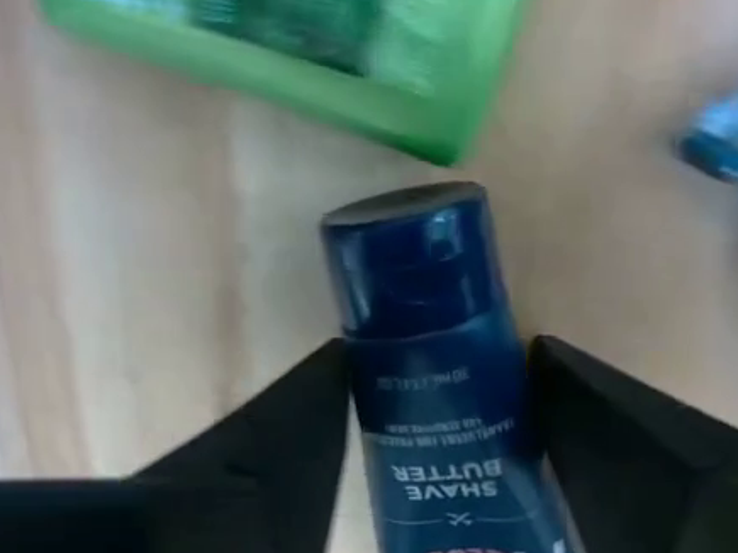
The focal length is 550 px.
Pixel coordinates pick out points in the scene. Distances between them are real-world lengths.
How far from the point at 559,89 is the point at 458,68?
3.0cm

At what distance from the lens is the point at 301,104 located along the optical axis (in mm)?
83

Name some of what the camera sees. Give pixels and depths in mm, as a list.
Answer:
- glossy tube (430, 379): 87 mm

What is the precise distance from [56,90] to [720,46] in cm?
12.8

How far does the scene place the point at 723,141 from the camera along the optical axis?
0.081 meters

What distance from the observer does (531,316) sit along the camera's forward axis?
0.346ft

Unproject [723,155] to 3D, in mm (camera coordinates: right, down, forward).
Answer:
(55, -19, 82)

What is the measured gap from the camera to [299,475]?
0.070m

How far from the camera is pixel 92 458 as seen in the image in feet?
0.434

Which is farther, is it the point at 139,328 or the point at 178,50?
the point at 139,328

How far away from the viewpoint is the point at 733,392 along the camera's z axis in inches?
3.93

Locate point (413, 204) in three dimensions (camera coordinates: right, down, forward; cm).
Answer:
(0.7, -1.2, 8.8)

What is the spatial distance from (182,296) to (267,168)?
3.3 centimetres

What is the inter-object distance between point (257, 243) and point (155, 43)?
42mm

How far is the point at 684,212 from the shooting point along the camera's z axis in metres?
0.096

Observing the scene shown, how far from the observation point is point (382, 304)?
0.283ft

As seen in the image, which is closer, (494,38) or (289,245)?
(494,38)
